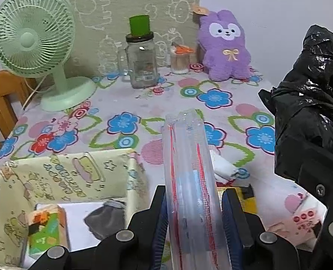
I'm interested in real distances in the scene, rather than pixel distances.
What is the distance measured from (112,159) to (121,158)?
0.036 feet

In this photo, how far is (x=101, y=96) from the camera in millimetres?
591

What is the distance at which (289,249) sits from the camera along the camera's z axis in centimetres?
6.2

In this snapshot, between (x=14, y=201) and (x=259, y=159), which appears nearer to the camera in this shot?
(x=14, y=201)

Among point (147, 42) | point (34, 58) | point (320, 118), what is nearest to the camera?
point (320, 118)

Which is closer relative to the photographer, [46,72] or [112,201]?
[112,201]

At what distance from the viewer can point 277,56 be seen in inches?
28.55

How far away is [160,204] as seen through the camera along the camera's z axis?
0.325 feet

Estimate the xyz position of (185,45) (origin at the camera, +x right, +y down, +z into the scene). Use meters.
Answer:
(0.053, -0.282, 0.680)

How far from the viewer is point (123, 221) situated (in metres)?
0.248

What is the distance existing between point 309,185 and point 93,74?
2.380 ft

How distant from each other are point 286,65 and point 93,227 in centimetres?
82.0

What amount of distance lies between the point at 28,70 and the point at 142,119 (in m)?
0.299

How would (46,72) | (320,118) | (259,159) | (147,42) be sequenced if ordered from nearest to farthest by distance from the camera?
(320,118), (259,159), (46,72), (147,42)

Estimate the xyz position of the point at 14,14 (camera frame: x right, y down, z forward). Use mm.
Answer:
(-327, -247, 355)

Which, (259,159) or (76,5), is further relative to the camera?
(76,5)

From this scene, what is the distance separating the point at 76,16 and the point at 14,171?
1.687ft

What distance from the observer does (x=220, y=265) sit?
85 millimetres

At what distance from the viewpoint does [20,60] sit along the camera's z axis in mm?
422

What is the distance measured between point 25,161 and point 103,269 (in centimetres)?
26.3

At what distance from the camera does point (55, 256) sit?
2.59 inches

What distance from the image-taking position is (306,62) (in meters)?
0.115

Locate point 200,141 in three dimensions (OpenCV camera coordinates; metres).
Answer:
(0.017, 0.003, 0.114)
